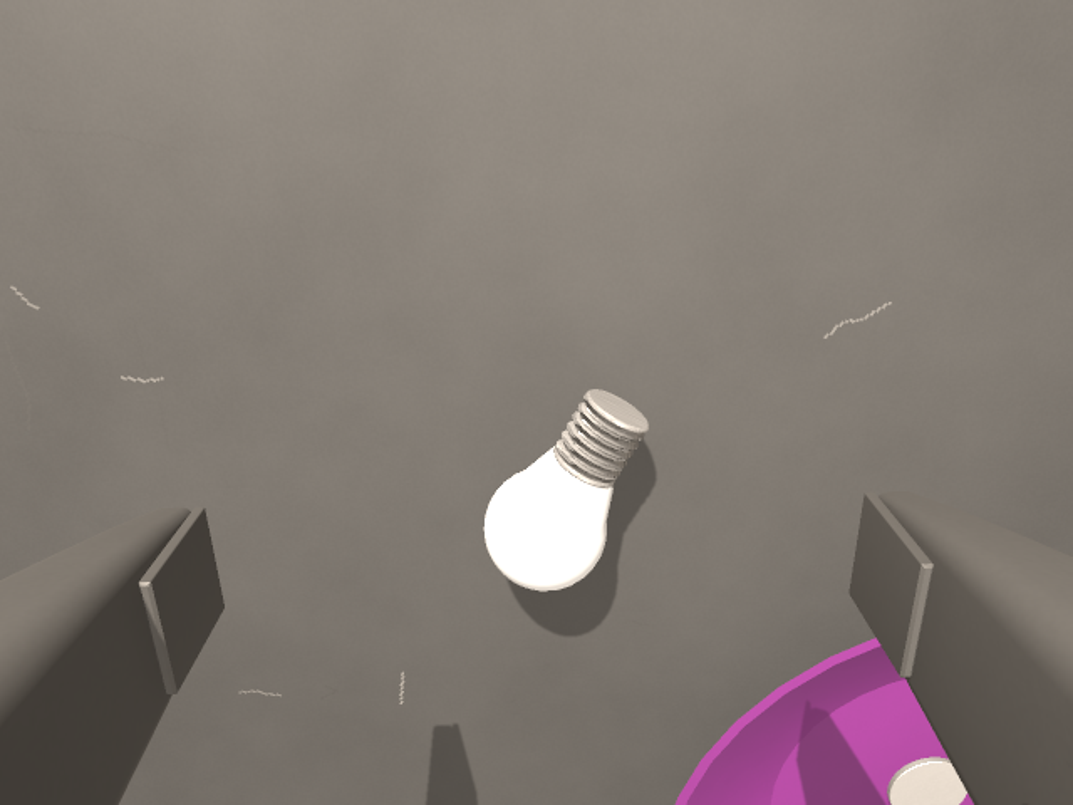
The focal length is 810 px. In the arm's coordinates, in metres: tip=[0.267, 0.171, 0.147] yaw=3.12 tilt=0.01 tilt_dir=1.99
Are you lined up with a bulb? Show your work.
Bulb: at (564, 498)
Where the gripper would land: (529, 334)
Gap right in the picture: about 0.007 m
Gap up in the picture: about -0.031 m
Picture right, in the arm's axes = (cos(yaw), sin(yaw)) = (cos(3.12), sin(3.12)) = (-1.000, 0.022)
Picture up, in the arm's axes = (-sin(yaw), cos(yaw)) = (-0.022, -1.000)
Move = gap right * picture right + gap up * picture up = 0.007 * (-1.000, 0.022) + (-0.031) * (-0.022, -1.000) = (-0.006, 0.031) m
New position = tip + move = (0.267, 0.171) + (-0.006, 0.031) = (0.261, 0.202) m
Distance to move = sqrt((-0.006)^2 + 0.031^2) = 0.032 m
Lined up (within 0.02 m)? 0.032 >= 0.02, so no
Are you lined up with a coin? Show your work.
Coin: at (926, 784)
Where the gripper would land: (529, 334)
Gap right in the picture: about 0.116 m
Gap up in the picture: about -0.145 m
Picture right, in the arm's axes = (cos(yaw), sin(yaw)) = (cos(3.12), sin(3.12)) = (-1.000, 0.022)
Picture up, in the arm's axes = (-sin(yaw), cos(yaw)) = (-0.022, -1.000)
Move = gap right * picture right + gap up * picture up = 0.116 * (-1.000, 0.022) + (-0.145) * (-0.022, -1.000) = (-0.113, 0.148) m
New position = tip + move = (0.267, 0.171) + (-0.113, 0.148) = (0.154, 0.319) m
Distance to move = sqrt((-0.113)^2 + 0.148^2) = 0.186 m
Lined up (within 0.02 m)? 0.186 >= 0.02, so no
